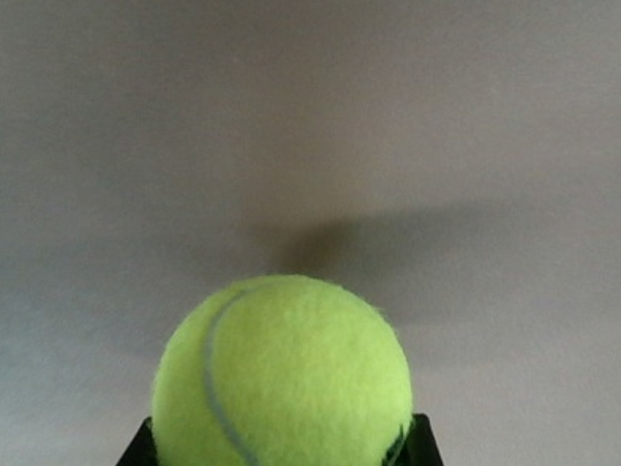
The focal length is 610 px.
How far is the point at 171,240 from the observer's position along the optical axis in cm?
17.0

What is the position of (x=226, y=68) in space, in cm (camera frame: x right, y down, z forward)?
(-1.9, -3.7, 13.7)

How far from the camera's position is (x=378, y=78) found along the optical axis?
13.7cm

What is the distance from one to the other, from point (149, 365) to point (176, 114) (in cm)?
9.6

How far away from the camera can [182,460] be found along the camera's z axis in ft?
0.390

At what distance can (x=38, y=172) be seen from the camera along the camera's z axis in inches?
6.16

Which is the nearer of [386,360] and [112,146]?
[386,360]

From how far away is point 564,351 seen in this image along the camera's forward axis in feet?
0.639

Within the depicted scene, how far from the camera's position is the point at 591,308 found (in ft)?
0.599

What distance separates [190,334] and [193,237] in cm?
4.9

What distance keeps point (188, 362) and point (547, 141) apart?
98mm

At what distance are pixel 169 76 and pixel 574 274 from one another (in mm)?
123

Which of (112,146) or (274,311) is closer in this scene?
(274,311)

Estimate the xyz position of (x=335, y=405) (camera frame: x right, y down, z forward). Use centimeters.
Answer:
(0.5, 3.2, 11.3)

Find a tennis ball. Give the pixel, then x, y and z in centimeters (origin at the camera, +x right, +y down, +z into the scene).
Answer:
[282,420], at (-0.5, 3.4, 11.1)

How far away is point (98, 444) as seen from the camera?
0.235 metres

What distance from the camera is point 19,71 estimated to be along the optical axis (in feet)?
0.456

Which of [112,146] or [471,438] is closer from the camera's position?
[112,146]
